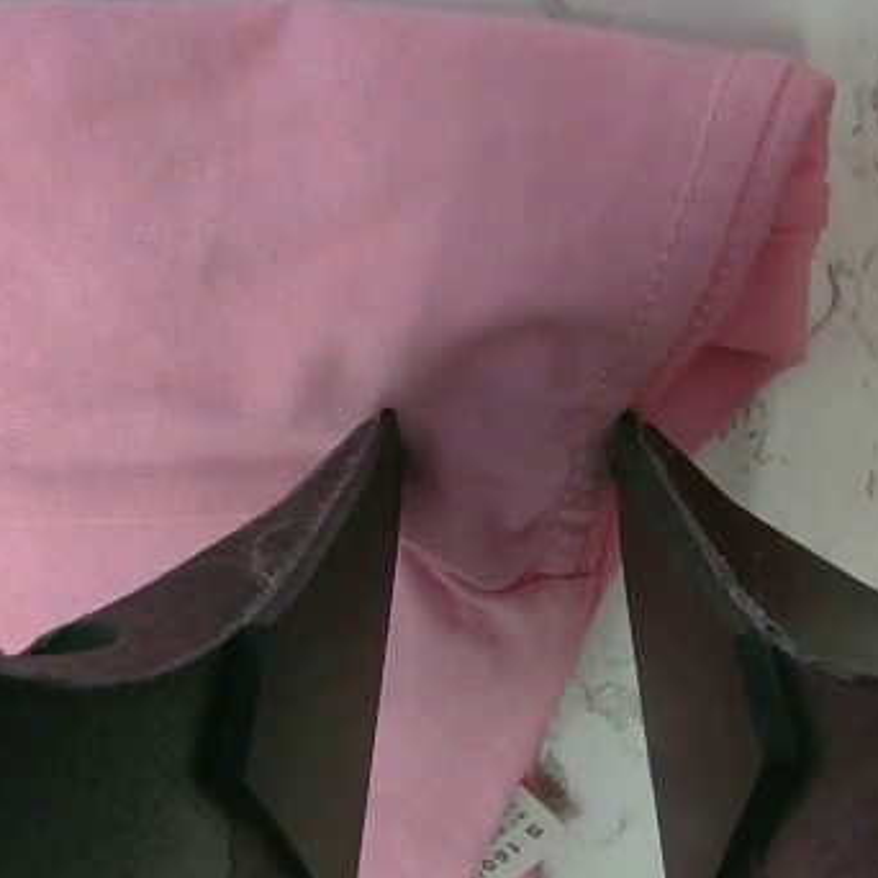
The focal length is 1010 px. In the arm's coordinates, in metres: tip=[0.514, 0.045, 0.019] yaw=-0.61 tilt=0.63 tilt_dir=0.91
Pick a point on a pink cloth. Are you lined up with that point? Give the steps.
Pink cloth: pixel (65, 273)
Spot straight below the gripper: (506, 447)
Error right in the image ~ -0.062 m
Error up in the image ~ 0.027 m
Image right, in the arm's axes = (cos(yaw), sin(yaw)) = (cos(-0.61), sin(-0.61)) = (0.820, -0.573)
Image up, in the arm's axes = (-sin(yaw), cos(yaw)) = (0.573, 0.820)
Move = error right * image right + error up * image up = -0.062 * (0.820, -0.573) + 0.027 * (0.573, 0.820) = (-0.035, 0.058) m
Goal = tip + move = (0.514, 0.045) + (-0.035, 0.058) = (0.479, 0.103) m
Distance to move = sqrt((-0.035)**2 + 0.058**2) = 0.068 m
Lined up (within 0.02 m)? 0.068 >= 0.02, so no
